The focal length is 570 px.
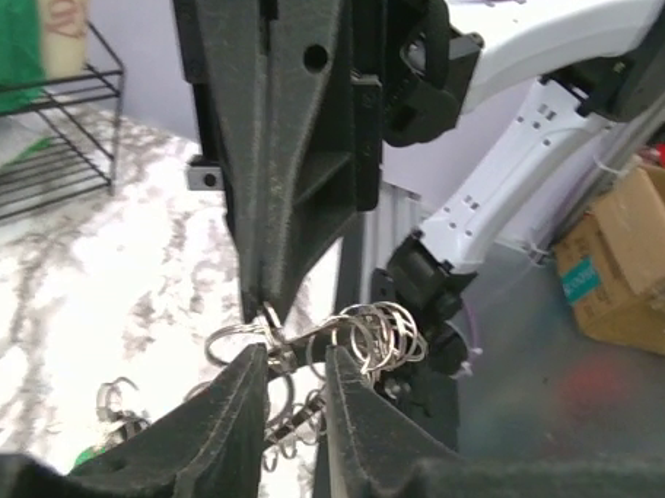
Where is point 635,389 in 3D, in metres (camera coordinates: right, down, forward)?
(0.423, 0.197, 0.792)

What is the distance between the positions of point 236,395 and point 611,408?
77.3 centimetres

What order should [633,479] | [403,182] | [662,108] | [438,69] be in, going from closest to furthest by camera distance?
[633,479] < [438,69] < [662,108] < [403,182]

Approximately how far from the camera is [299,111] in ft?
0.570

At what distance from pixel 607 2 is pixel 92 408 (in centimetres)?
51.3

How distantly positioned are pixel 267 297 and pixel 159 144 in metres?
0.701

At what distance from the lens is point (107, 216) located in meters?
0.670

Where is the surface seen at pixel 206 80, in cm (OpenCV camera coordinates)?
(-4.5, -6.0, 20.7)

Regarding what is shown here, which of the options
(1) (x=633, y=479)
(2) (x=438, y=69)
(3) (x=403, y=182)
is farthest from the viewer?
(3) (x=403, y=182)

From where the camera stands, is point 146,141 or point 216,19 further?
point 146,141

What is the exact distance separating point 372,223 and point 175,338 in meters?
0.372

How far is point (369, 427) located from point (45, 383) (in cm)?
49.6

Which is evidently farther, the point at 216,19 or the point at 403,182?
the point at 403,182

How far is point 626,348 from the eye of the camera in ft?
2.806

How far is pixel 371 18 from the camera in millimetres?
210

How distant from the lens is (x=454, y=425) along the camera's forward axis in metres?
0.630

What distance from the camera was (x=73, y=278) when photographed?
589 mm

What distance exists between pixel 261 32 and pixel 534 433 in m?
0.623

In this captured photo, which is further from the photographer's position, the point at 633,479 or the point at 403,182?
the point at 403,182

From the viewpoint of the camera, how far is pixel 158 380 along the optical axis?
54.2cm

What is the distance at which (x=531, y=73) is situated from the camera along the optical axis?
39.4 cm

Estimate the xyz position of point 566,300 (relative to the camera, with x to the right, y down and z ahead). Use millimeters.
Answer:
(361, 81, 884)

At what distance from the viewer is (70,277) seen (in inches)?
23.23
